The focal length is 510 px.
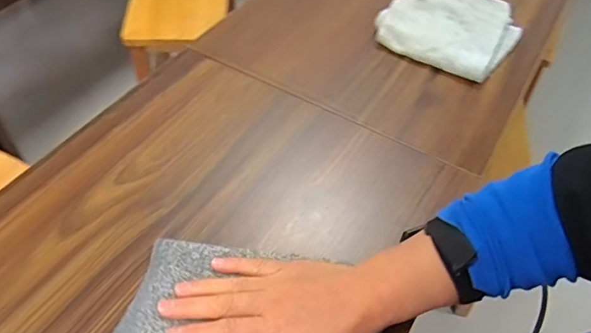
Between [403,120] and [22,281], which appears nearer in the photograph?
[22,281]

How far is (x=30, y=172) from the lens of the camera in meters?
0.54

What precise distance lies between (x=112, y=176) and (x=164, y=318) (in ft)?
0.59

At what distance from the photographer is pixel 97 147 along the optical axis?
561 mm

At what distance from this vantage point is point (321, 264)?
42.8 centimetres

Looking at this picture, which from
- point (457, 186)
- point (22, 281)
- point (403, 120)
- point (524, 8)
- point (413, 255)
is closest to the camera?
point (413, 255)

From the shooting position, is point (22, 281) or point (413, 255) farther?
point (22, 281)

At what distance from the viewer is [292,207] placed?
0.51 meters

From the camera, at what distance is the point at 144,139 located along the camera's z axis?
0.57 metres

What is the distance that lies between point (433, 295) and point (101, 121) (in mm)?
414

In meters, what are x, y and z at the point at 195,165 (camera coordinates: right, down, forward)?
(-0.104, -0.001, 0.546)

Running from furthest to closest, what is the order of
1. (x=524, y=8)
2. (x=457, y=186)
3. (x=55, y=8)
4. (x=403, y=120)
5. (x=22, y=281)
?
(x=55, y=8) → (x=524, y=8) → (x=403, y=120) → (x=457, y=186) → (x=22, y=281)

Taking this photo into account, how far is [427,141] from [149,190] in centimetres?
30.3

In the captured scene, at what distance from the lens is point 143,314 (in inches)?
16.58

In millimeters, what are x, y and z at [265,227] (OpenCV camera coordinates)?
(-29, 61, 503)

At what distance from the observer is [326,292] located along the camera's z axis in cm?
39.6

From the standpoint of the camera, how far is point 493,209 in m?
0.36

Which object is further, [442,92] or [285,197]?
[442,92]

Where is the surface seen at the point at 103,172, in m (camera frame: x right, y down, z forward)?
(-0.195, 0.007, 0.536)

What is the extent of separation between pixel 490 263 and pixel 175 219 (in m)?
0.29

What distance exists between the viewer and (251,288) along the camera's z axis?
42.2cm

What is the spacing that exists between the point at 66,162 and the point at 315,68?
0.30 metres

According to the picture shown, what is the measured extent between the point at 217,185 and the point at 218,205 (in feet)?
0.08
